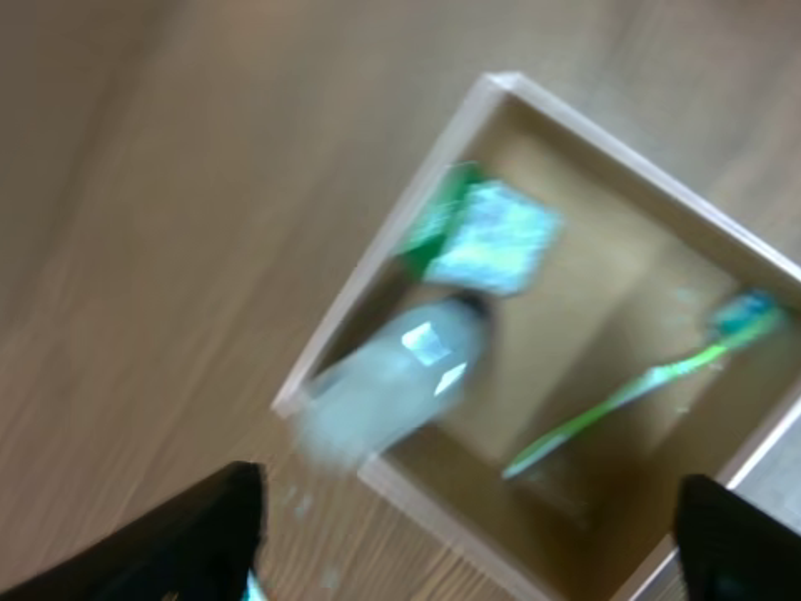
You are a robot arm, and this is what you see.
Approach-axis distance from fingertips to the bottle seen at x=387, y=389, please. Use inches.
Something like 4.4 inches.
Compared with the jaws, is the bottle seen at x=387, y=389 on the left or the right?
Hmm, left.
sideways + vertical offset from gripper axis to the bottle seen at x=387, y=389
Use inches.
You'd move 1.2 inches left and 2.2 inches down.
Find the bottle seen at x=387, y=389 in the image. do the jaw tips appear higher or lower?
In the image, the jaw tips appear lower than the bottle seen at x=387, y=389.
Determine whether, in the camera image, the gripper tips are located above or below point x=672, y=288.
The gripper tips appear below point x=672, y=288 in the camera image.
